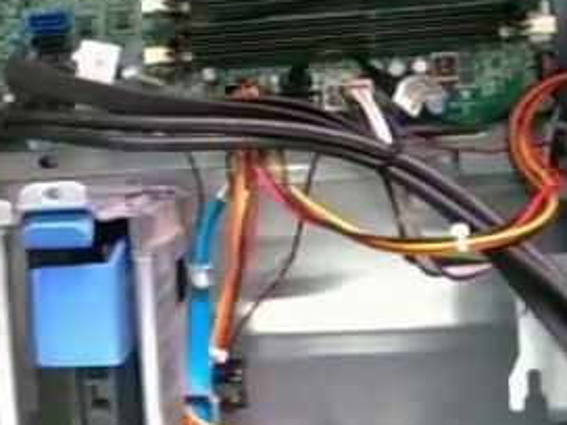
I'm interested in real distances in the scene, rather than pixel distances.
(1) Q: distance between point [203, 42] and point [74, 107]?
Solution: 7.5cm
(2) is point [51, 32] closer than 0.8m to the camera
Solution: yes
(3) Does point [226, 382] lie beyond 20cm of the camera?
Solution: yes
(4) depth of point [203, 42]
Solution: 33.6cm
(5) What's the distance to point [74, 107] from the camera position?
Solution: 28.1cm
